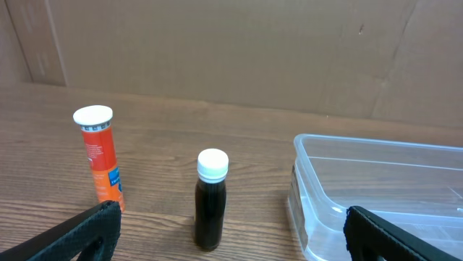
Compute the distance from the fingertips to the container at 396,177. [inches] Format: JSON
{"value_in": 13.5}
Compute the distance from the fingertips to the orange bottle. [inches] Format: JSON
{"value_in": 7.7}
